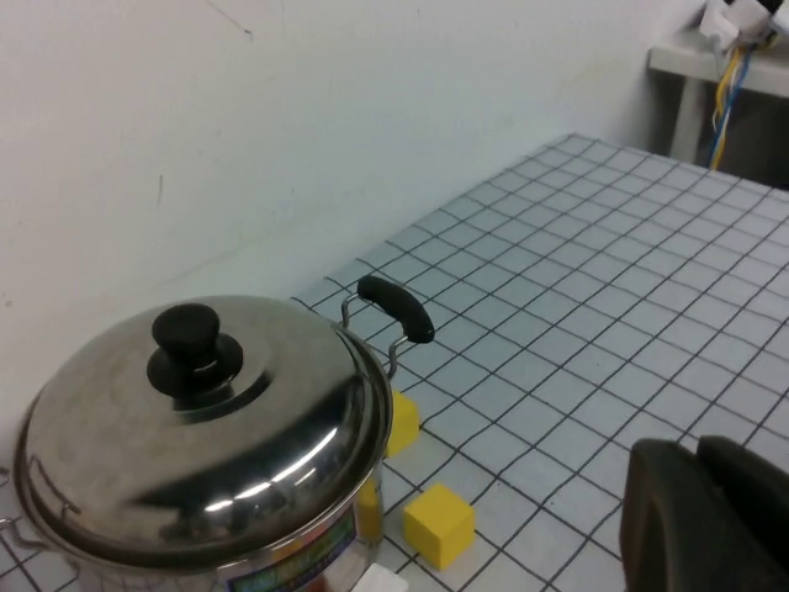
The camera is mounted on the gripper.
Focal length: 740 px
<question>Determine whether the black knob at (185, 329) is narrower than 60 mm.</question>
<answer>yes</answer>
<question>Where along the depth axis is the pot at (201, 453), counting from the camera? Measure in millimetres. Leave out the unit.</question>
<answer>401</answer>
